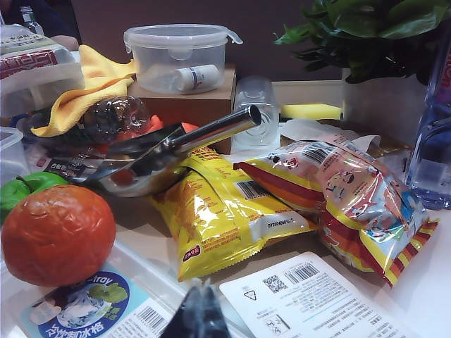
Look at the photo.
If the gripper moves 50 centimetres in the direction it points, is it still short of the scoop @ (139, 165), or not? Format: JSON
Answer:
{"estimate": false}
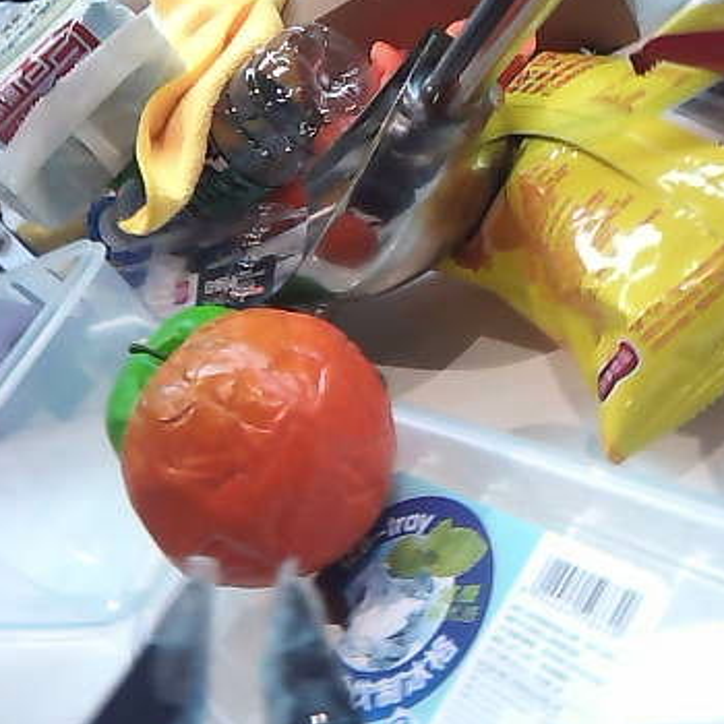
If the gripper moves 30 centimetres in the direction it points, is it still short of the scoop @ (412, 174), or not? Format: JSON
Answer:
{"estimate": false}
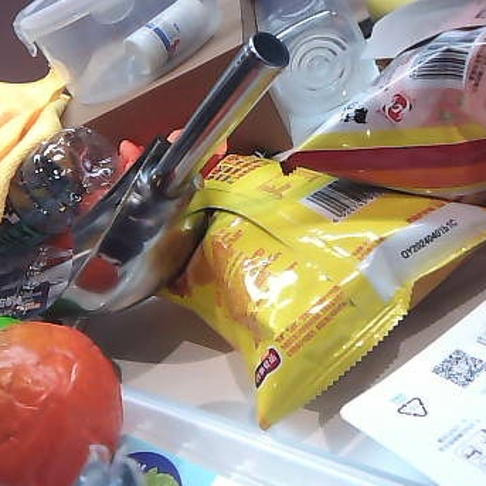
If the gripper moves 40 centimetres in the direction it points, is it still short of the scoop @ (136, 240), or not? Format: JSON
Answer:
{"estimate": false}
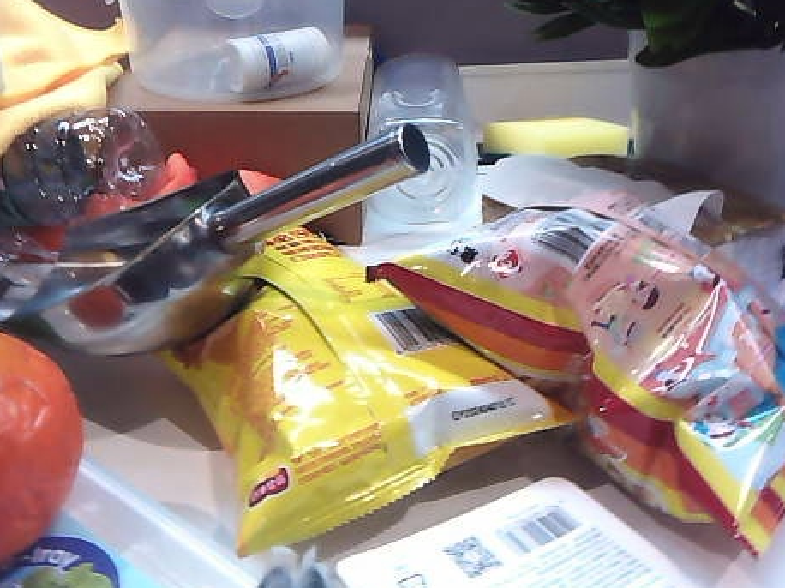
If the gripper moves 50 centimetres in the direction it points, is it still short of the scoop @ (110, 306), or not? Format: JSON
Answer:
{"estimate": false}
